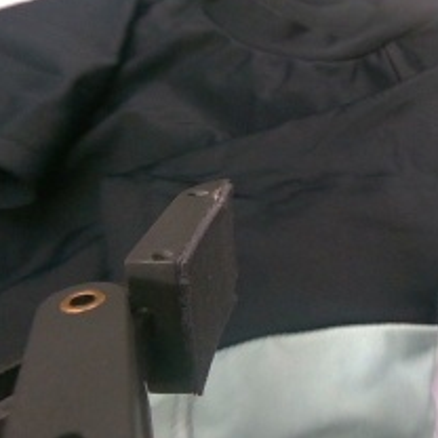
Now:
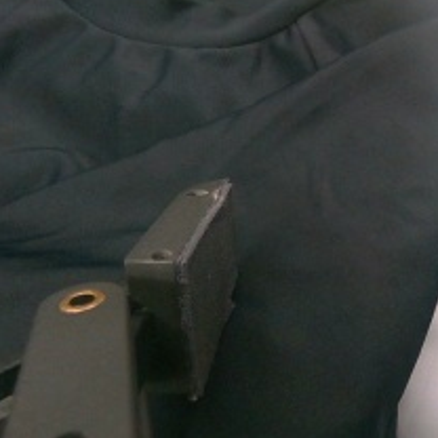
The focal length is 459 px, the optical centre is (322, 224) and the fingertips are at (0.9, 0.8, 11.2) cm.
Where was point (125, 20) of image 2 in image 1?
[258, 37]
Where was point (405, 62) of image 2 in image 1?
out of view
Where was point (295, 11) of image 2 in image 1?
[383, 39]
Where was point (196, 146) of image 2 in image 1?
[311, 128]
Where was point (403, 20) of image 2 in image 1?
out of view
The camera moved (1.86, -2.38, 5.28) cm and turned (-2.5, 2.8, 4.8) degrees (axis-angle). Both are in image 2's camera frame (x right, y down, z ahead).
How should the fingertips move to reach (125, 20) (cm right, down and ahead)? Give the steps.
In image 1: (258, 37)
Lens distortion: small
Without the rotation = (258, 37) rotated by (2.5, -2.8, -4.8) degrees = (217, 19)
Disparity in x = 217 - 125 = 92 px
Pixels from centre = 217 - 322 = -105 px
Depth = (focal length * move right - pixels from centre * move ahead) / disparity = (459 * 1.86 - (-105) * 5.28) / 92 = (853.74 - (-554.4)) / 92 = 1408.14 / 92 = 15.3 cm
Right of the camera = (x - centre x) * depth / focal length = (125 - 322) * 15.3 / 459 = -6.6 cm
Down from the camera = (y - centre y) * depth / focal length = (20 - 224) * 15.3 / 459 = -6.8 cm
Offset = (right, down, depth) - fingertips = (-6.6, -6.8, 15.3) - (0.9, 0.8, 11.2) = (-7.5, -7.6, 4.1) cm
Would the fingertips close on that exact spot? no
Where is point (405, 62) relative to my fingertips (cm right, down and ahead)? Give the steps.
In image 1: out of view, so can't triangulate
Estimated depth ≈ 11.8 cm
Right of the camera = (x - centre x) * depth / focal length = (405 - 322) * 11.8 / 459 = 2.1 cm
Down from the camera = (y - centre y) * depth / focal length = (62 - 224) * 11.8 / 459 = -4.2 cm
Offset = (right, down, depth) - fingertips = (2.1, -4.2, 11.8) - (0.9, 0.8, 11.2) = (1.2, -5.0, 0.6) cm
Would the fingertips close on that exact spot? no
